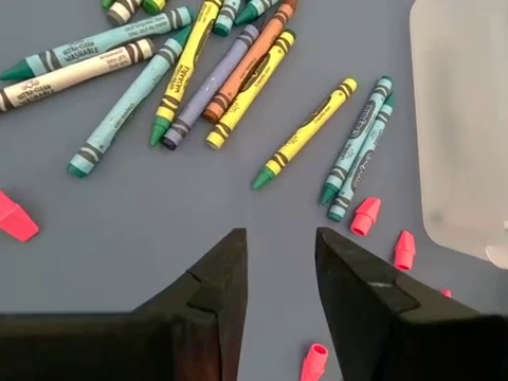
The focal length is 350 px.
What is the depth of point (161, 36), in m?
0.174
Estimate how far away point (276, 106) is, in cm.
19.5
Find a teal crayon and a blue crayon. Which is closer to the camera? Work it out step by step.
Teal crayon: pixel (95, 147), depth ~ 15.6 cm
Blue crayon: pixel (356, 174), depth ~ 20.6 cm
Comparison: 15.6 < 20.6
Closer: teal crayon
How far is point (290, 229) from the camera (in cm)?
19.7
